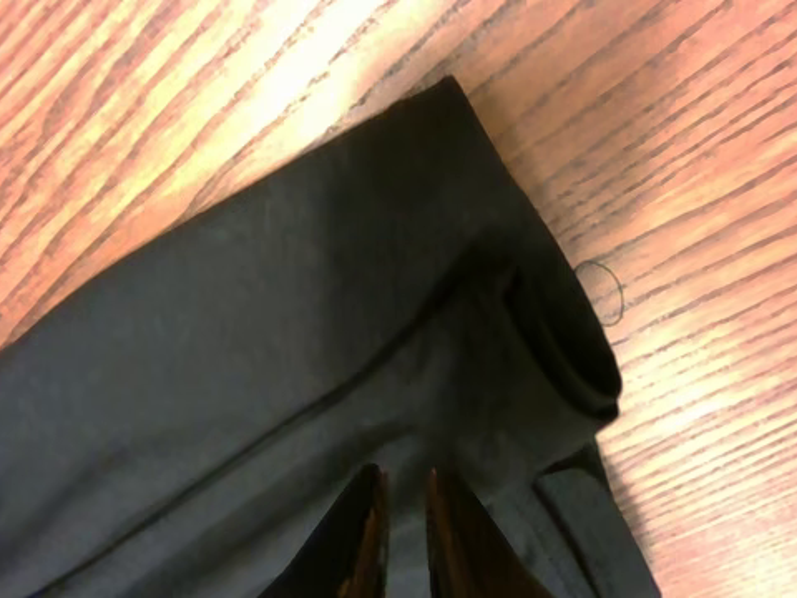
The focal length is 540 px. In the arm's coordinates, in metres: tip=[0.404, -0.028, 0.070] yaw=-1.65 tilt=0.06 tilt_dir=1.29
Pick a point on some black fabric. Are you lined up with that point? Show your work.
Black fabric: pixel (349, 324)
Going straight down, the gripper lands at: (420, 312)
Gap right in the image ≈ -0.022 m
Gap up in the image ≈ -0.005 m
Image right, in the arm's axes = (cos(yaw), sin(yaw)) = (cos(-1.65), sin(-1.65)) = (-0.079, -0.997)
Image up, in the arm's axes = (-sin(yaw), cos(yaw)) = (0.997, -0.079)
Move = gap right * image right + gap up * image up = -0.022 * (-0.079, -0.997) + (-0.005) * (0.997, -0.079) = (-0.003, 0.022) m
Goal = tip + move = (0.404, -0.028) + (-0.003, 0.022) = (0.401, -0.006) m
Length of the move = sqrt((-0.003)^2 + 0.022^2) = 0.022 m
Lined up (within 0.02 m)? 0.022 >= 0.02, so no
